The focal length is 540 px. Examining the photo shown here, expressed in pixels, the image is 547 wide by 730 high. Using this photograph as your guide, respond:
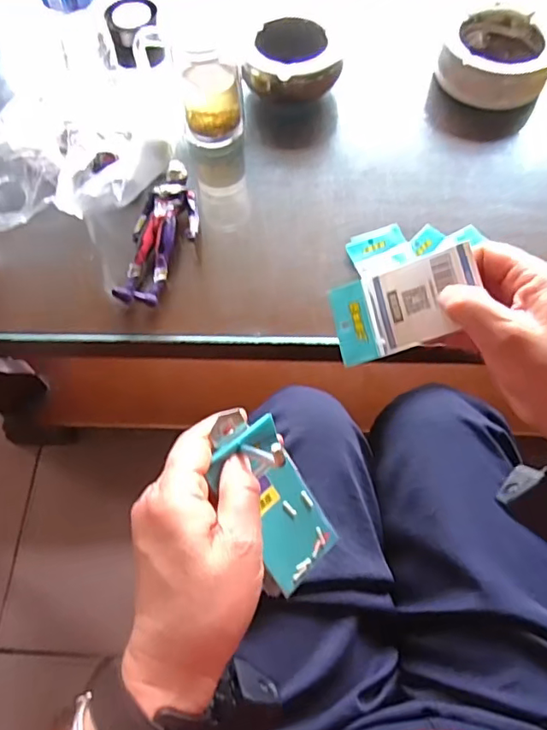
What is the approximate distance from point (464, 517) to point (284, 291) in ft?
0.926

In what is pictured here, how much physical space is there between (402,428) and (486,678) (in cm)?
21.3

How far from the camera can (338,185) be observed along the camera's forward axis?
2.055ft

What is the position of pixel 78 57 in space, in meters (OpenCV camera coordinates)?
(-0.235, -0.370, 0.652)

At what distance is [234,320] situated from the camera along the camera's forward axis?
1.833 feet

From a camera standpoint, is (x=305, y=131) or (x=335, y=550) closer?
(x=335, y=550)

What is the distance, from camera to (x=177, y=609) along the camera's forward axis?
0.839ft

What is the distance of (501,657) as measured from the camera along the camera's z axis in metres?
0.407

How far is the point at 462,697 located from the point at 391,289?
1.042 feet

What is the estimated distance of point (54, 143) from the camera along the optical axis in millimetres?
607

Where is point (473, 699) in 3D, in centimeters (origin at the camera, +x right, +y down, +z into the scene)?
(15.0, 25.1, 40.5)

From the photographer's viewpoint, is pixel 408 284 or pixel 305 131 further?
pixel 305 131

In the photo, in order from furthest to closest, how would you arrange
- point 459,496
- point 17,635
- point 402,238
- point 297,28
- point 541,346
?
point 17,635
point 297,28
point 402,238
point 459,496
point 541,346

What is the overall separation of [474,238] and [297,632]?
42.5 cm

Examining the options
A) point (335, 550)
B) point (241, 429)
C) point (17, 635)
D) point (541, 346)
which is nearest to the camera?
point (541, 346)

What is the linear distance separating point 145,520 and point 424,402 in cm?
33.7

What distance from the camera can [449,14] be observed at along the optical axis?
0.685 meters

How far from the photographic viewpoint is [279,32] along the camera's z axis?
26.26 inches

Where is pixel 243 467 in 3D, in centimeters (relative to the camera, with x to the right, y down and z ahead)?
(-1.8, 6.0, 31.7)

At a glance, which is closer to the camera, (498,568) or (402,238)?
(498,568)

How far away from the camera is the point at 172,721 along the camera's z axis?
249 mm

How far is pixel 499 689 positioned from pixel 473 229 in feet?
1.420

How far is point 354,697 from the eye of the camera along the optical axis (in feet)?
1.279
